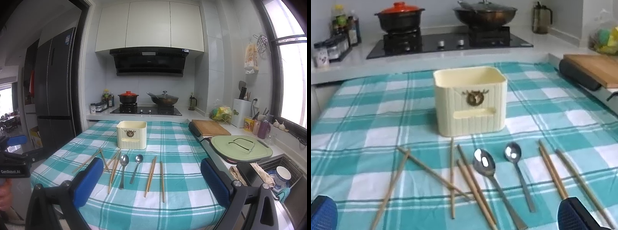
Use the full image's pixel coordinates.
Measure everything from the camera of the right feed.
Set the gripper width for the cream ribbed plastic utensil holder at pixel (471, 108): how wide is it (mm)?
160mm

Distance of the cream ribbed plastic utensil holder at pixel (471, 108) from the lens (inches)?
22.9in

